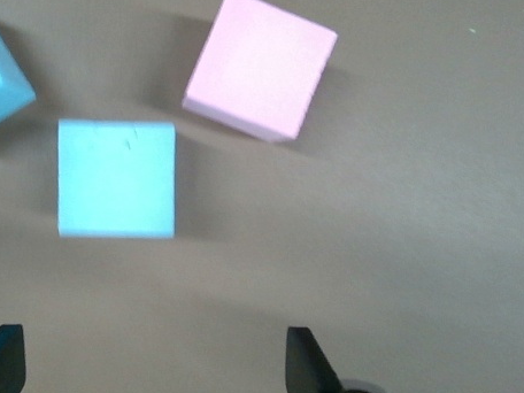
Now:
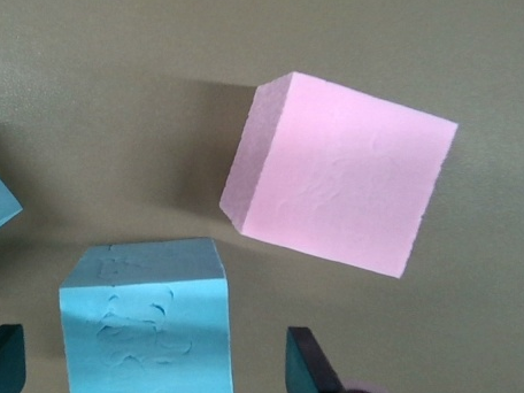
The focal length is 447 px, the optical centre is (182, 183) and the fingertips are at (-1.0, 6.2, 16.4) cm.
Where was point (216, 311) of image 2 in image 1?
[166, 149]
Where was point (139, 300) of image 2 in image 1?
[113, 137]
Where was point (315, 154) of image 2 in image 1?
[240, 46]
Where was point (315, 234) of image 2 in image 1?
[238, 101]
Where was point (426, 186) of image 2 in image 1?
[314, 73]
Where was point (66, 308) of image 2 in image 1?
[63, 137]
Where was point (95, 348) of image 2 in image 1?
[80, 166]
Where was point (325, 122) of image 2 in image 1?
[248, 24]
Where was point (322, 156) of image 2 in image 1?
[244, 48]
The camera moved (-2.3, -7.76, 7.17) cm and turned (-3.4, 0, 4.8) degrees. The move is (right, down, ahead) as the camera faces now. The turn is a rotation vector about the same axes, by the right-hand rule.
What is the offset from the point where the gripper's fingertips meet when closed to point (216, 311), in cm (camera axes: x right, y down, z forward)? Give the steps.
Match in image 1: (166, 149)
Lens distortion: small
Without the rotation = (166, 149) rotated by (3.4, 0, -4.8) degrees = (162, 124)
Shift in y = 124 - 311 = -187 px
Pixels from centre = 124 - 183 = -59 px
Depth = (focal length · move down - pixels from centre · move ahead) / shift = (447 · (-7.76) - (-59) · 7.17) / (-187) = (-3468.72 - (-423.03)) / (-187) = -3045.69 / (-187) = 16.3 cm
Right of the camera = (x - centre x) · depth / focal length = (216 - 182) · 16.3 / 447 = 1.2 cm
Down from the camera = (y - centre y) · depth / focal length = (311 - 183) · 16.3 / 447 = 4.7 cm
From the fingertips = (right, down, depth) - fingertips = (1.2, 4.7, 16.3) - (-1.0, 6.2, 16.4) = (2.2, -1.5, -0.1) cm
Would closing now pinch that exact spot? maybe
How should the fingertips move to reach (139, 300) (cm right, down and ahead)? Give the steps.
Match in image 1: (113, 137)
Lens distortion: small
Without the rotation = (113, 137) rotated by (3.4, 0, -4.8) degrees = (108, 116)
Shift in y = 116 - 300 = -184 px
Pixels from centre = 116 - 183 = -67 px
Depth = (focal length · move down - pixels from centre · move ahead) / shift = (447 · (-7.76) - (-67) · 7.17) / (-184) = (-3468.72 - (-480.39)) / (-184) = -2988.33 / (-184) = 16.2 cm
Right of the camera = (x - centre x) · depth / focal length = (139 - 182) · 16.2 / 447 = -1.6 cm
Down from the camera = (y - centre y) · depth / focal length = (300 - 183) · 16.2 / 447 = 4.2 cm
From the fingertips = (right, down, depth) - fingertips = (-1.6, 4.2, 16.2) - (-1.0, 6.2, 16.4) = (-0.6, -2.0, -0.2) cm
Would closing now pinch that exact spot? no
